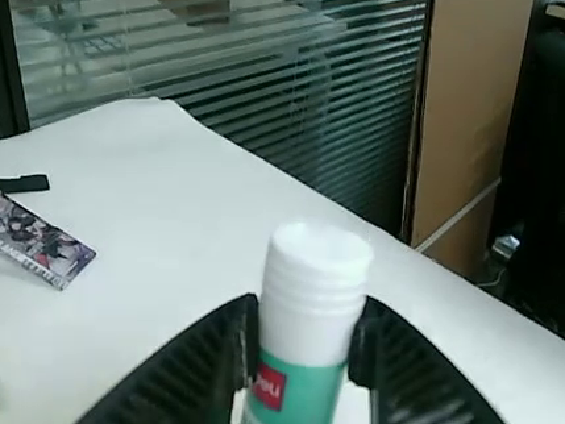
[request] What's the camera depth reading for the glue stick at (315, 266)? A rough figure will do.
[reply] 12 cm.
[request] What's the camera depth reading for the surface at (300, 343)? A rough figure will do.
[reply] 13 cm.
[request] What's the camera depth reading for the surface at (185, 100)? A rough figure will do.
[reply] 90 cm.
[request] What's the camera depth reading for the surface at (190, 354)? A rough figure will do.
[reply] 11 cm.
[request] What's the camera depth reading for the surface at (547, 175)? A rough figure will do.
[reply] 61 cm.
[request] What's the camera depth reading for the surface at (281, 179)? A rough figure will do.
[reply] 66 cm.
